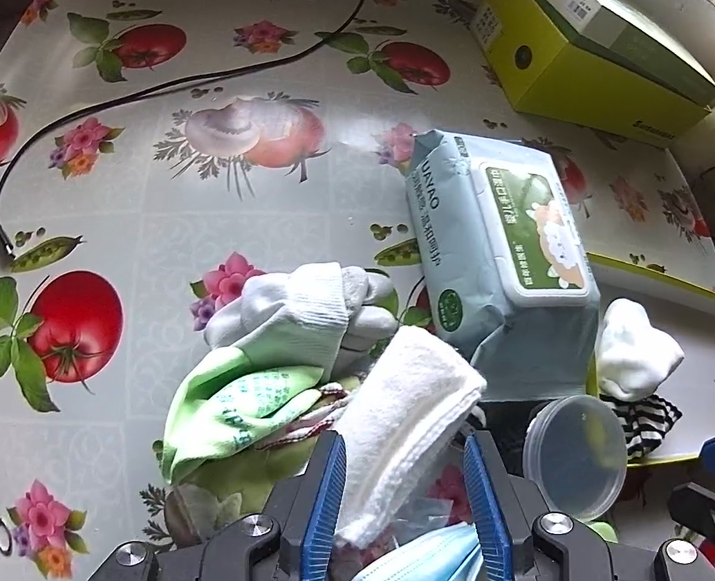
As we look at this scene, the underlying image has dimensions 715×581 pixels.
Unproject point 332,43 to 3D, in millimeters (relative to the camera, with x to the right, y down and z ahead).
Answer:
(-28, -230, 347)

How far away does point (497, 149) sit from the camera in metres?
0.255

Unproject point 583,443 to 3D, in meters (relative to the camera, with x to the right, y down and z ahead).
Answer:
(0.120, 0.081, 0.194)

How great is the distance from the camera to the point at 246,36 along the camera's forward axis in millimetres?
328

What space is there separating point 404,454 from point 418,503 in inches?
1.76

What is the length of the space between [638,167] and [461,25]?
264 mm

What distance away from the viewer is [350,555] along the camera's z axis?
0.606 ft

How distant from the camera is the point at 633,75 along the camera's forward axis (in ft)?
1.029

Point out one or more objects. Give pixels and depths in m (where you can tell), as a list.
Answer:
- folded white towel (411, 425): 0.178 m
- clear plastic lid (577, 453)
- green cloth (225, 404): 0.163 m

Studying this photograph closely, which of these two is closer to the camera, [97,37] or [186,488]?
[186,488]

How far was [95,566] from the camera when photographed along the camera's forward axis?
0.165 metres

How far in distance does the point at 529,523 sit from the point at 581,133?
1.436 ft

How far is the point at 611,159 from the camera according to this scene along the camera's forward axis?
1.279 feet

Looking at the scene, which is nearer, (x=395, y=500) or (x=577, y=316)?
(x=395, y=500)

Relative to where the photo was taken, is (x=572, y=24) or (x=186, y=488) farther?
(x=572, y=24)

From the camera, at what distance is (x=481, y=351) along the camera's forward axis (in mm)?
216

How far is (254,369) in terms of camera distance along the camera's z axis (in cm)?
19.7

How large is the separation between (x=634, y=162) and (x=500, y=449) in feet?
1.270
